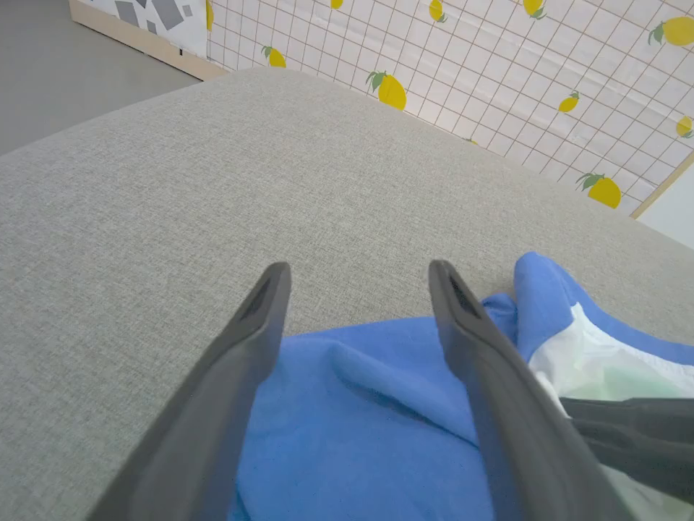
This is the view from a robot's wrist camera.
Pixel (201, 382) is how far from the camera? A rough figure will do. About 7 centimeters.
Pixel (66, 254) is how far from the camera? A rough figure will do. About 18 centimeters.
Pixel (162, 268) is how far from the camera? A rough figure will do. About 19 centimeters.
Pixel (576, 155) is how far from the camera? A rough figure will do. About 81 centimeters.
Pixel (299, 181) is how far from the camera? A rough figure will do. About 26 centimeters.
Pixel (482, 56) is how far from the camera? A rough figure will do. About 76 centimeters.
